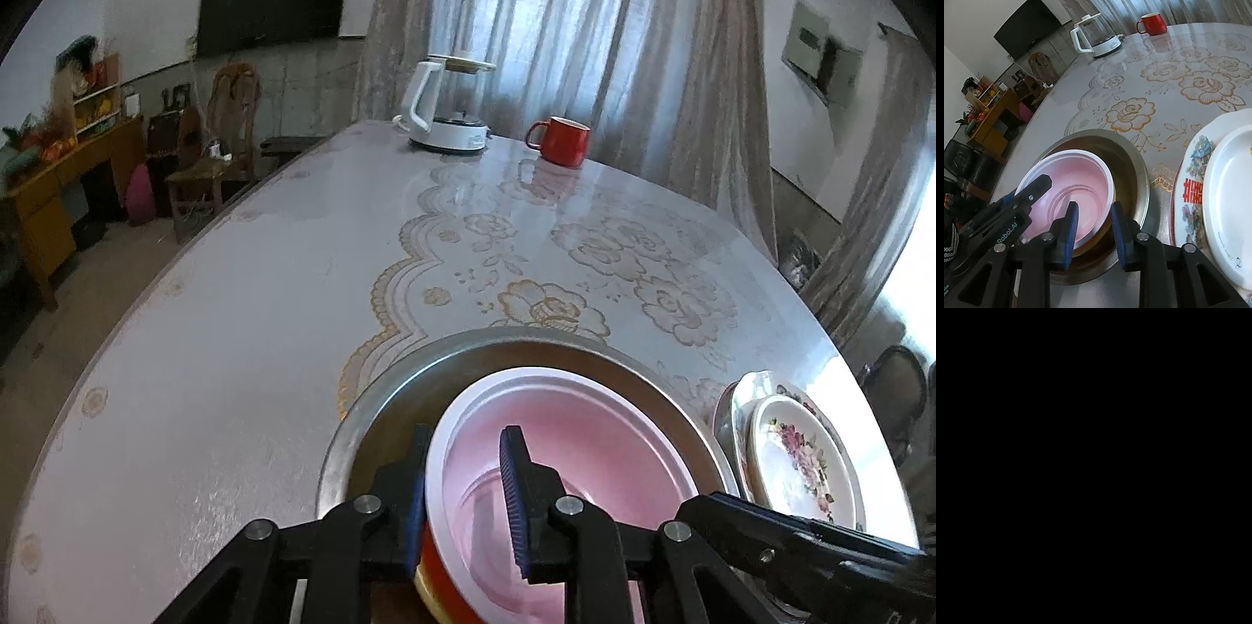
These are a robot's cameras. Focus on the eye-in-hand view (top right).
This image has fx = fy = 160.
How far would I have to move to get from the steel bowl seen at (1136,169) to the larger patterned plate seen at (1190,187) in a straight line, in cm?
Approx. 5.0 cm
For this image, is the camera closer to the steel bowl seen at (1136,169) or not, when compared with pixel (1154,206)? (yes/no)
Yes
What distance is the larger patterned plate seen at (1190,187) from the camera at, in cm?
Approx. 11.2 cm
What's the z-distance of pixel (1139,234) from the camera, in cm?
Approx. 7.6 cm
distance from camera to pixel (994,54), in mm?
Approx. 1821 mm
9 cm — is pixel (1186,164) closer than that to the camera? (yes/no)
No
